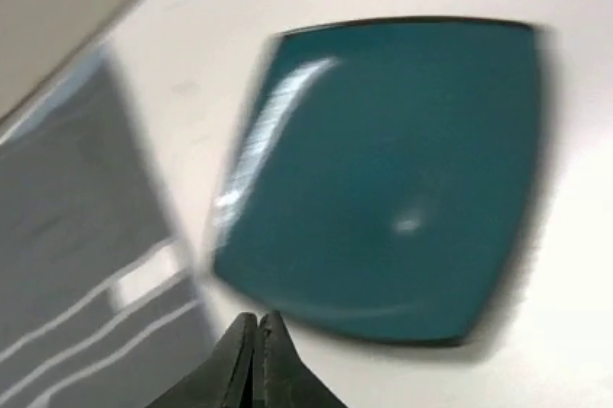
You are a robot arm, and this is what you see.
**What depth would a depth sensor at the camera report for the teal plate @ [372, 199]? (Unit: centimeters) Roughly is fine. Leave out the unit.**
32

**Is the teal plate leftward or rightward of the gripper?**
right

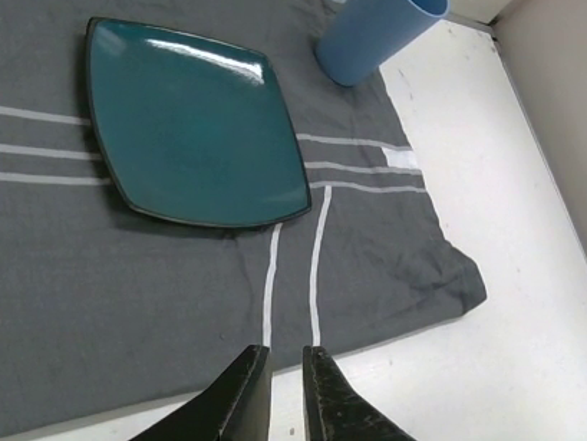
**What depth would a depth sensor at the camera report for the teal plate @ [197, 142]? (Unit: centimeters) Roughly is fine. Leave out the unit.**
45

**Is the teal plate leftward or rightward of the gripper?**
left

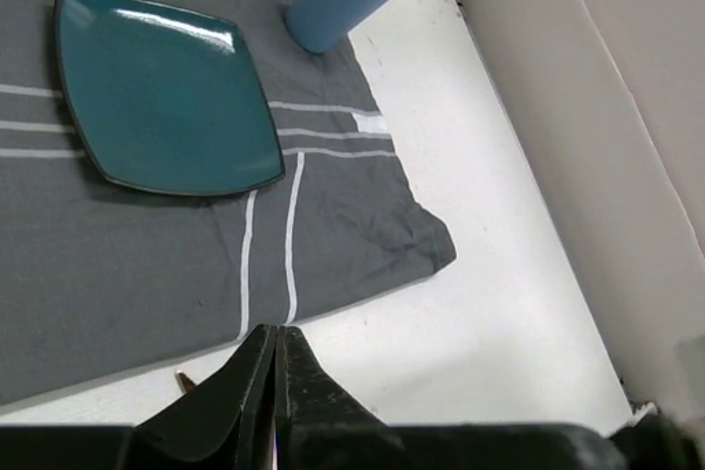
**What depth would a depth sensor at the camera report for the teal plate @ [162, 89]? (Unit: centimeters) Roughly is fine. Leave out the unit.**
44

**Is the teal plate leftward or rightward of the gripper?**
left

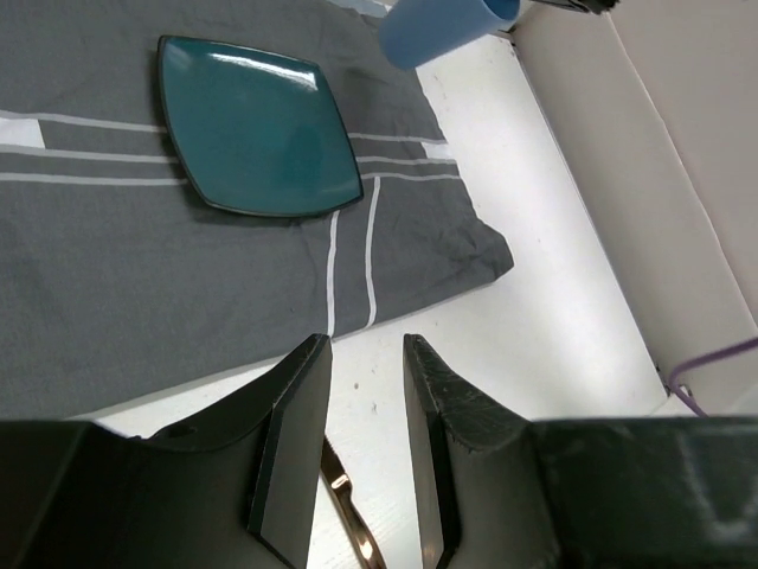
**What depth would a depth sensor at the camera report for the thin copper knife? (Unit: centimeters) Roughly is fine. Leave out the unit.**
38

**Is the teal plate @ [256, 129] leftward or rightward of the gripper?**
left

